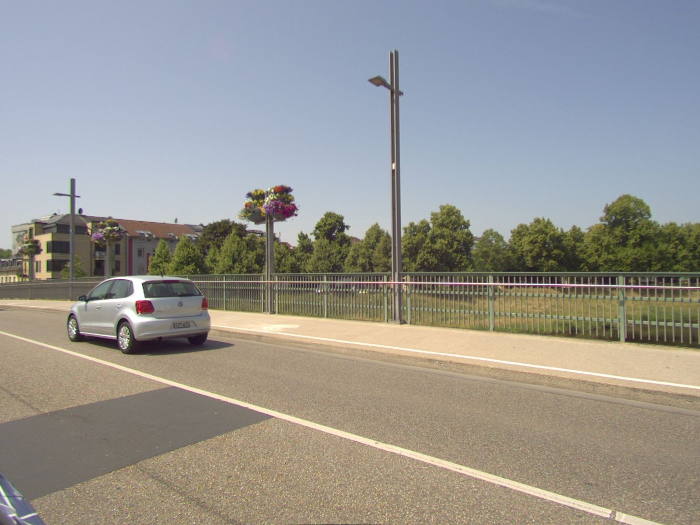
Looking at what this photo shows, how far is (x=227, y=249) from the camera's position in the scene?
60.6 m

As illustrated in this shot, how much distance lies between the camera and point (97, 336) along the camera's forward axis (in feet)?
28.0

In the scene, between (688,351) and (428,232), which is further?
(428,232)

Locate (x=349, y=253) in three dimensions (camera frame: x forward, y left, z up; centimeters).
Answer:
(7490, 6, 156)

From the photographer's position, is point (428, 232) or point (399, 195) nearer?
point (399, 195)

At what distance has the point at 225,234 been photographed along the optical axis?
74.7m

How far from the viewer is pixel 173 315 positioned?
297 inches

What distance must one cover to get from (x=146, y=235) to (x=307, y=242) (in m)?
27.4

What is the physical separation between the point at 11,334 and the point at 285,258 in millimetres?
54803

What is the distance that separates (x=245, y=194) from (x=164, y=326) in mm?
8046

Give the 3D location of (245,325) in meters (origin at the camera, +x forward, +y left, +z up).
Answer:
(11.68, 2.81, -1.63)

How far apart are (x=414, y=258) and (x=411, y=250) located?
7.47ft

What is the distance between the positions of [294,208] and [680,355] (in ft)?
33.5

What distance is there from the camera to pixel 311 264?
67090mm

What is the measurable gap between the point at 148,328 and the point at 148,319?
20 cm

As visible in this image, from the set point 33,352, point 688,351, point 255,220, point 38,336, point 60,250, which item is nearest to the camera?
point 688,351

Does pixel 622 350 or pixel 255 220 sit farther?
pixel 255 220

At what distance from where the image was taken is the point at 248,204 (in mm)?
14670

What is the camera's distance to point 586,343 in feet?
26.8

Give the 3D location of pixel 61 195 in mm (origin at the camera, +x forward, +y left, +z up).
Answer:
(24805, 16665, 3792)

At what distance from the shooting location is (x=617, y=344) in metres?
8.00

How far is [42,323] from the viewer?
549 inches

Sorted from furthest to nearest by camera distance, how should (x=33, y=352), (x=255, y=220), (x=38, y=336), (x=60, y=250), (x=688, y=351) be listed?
(x=60, y=250) → (x=255, y=220) → (x=38, y=336) → (x=33, y=352) → (x=688, y=351)
